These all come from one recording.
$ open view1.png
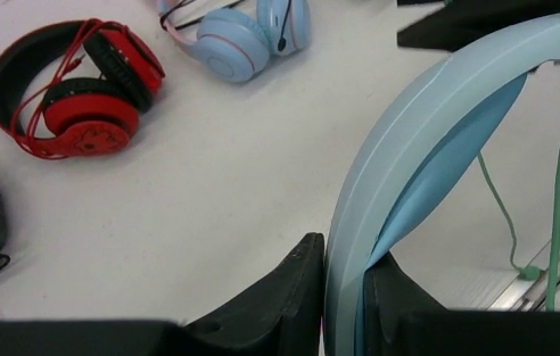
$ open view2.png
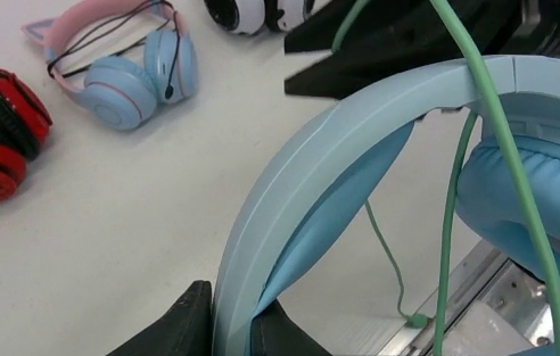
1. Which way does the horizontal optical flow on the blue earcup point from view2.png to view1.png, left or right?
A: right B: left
A
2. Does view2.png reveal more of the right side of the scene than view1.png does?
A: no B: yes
B
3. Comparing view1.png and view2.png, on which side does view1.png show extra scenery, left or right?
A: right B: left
B
